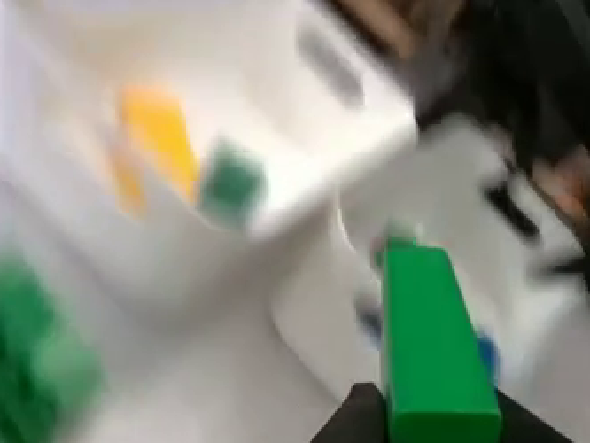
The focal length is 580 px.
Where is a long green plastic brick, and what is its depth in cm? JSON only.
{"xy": [445, 417], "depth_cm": 7.8}
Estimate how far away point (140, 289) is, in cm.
26.2
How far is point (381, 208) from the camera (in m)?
0.39
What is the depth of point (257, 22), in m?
0.36
